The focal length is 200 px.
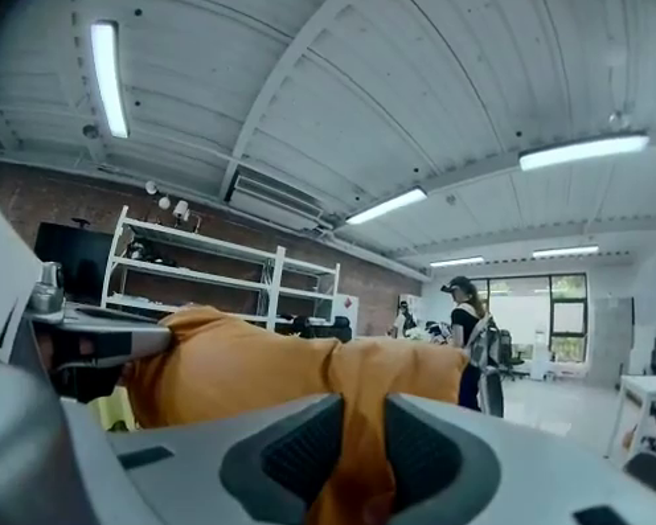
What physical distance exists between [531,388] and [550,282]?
2280 mm

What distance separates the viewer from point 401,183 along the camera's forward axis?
233.6cm

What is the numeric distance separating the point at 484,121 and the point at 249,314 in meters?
3.54

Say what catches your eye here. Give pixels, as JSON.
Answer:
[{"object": "pillow", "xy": [226, 356]}]

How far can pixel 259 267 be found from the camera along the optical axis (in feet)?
10.04

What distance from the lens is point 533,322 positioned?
2711 millimetres

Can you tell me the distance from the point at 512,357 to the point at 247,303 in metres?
5.32

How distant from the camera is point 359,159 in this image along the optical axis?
6.945 ft

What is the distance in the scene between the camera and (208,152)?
85.12 inches

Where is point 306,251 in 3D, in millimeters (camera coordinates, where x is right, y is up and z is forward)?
(-383, 187, 3554)

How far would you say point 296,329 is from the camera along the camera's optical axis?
242.9 centimetres

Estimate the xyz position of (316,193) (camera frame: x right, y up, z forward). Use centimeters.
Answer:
(-16.6, 93.4, 272.3)

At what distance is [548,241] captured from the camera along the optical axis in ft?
7.33

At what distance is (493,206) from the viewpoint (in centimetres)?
220.4

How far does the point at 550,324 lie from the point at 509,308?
982mm

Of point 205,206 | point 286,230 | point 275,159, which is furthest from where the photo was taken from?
point 286,230

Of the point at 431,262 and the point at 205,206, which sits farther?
the point at 431,262

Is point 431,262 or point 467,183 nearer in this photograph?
point 467,183
